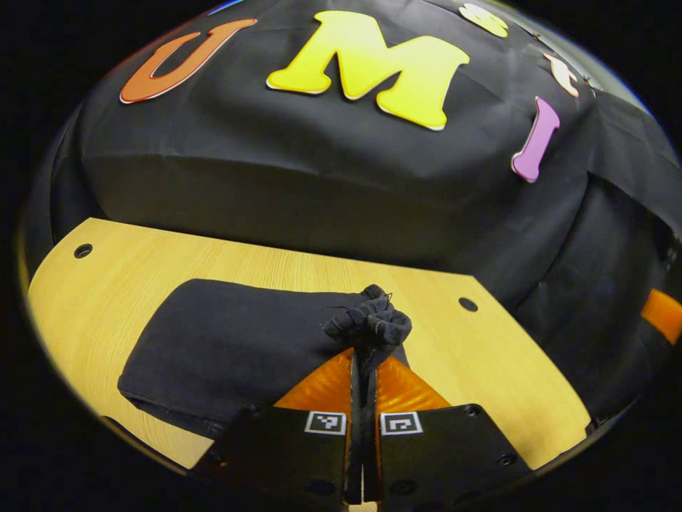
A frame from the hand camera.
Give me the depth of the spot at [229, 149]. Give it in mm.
About 324 mm from the camera.
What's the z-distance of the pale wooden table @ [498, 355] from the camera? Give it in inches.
Maybe 12.7 in.
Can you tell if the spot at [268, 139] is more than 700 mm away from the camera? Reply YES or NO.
NO
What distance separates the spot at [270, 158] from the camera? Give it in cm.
It's roughly 35.1 cm from the lens.
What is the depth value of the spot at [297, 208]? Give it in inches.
Around 16.5 in.
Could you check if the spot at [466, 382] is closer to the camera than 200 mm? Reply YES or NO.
NO
